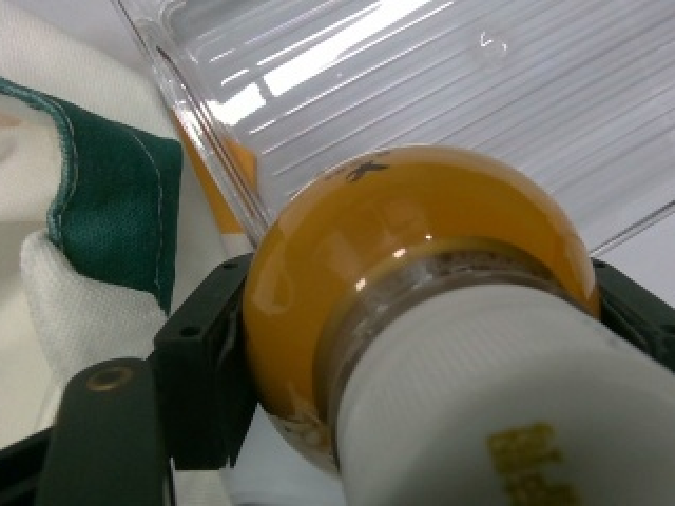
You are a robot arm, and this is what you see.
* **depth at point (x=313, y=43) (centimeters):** 19.5
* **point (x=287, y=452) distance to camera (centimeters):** 22.5
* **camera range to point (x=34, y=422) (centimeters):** 21.1
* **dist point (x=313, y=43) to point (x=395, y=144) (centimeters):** 5.5
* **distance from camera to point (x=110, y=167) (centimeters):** 9.9
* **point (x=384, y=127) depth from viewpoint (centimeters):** 20.3
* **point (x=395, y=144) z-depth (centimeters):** 20.5
